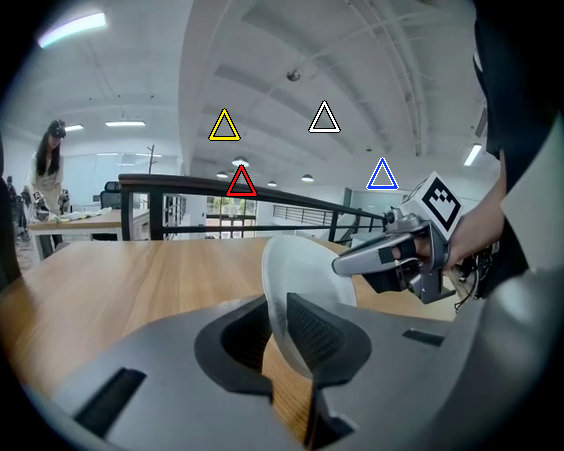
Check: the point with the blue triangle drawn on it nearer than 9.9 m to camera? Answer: yep
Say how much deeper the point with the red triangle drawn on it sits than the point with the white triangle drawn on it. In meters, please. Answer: 3.97 m
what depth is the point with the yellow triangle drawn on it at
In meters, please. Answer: 3.77 m
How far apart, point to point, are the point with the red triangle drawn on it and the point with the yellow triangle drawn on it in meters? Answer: 3.68 m
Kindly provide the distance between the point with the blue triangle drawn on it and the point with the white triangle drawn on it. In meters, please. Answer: 3.53 m
